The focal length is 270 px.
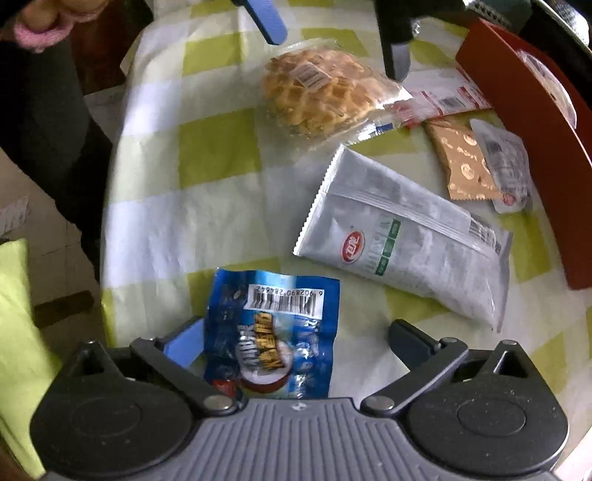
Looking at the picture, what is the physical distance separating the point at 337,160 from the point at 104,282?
0.17 metres

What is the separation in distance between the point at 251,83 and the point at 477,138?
190 millimetres

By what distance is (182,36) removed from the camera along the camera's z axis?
193mm

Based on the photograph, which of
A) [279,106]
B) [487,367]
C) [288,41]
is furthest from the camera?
[288,41]

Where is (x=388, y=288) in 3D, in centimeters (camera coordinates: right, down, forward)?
(5.3, 1.7, 15.4)

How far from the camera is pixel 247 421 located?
0.166 ft

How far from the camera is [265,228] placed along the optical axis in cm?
15.9

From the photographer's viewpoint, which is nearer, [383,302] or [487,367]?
[487,367]

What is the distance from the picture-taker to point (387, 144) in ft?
0.58

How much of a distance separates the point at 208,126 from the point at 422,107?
0.16 metres

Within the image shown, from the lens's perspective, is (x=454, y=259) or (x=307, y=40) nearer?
(x=454, y=259)

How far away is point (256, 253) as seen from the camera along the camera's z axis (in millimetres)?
156

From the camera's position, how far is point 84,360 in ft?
0.21

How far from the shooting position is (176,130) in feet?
0.56

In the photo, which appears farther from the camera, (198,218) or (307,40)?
(307,40)

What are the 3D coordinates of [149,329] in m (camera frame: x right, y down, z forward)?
(-0.088, 0.042, 0.143)

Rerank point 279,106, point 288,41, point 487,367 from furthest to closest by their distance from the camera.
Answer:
point 288,41 > point 279,106 > point 487,367

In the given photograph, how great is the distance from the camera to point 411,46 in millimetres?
213

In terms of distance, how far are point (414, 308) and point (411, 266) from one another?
29 millimetres

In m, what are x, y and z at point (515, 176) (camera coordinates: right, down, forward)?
(0.176, -0.066, 0.164)

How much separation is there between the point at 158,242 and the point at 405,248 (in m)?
0.14

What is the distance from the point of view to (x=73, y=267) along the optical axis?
41.2 centimetres

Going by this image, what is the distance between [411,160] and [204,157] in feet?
0.46
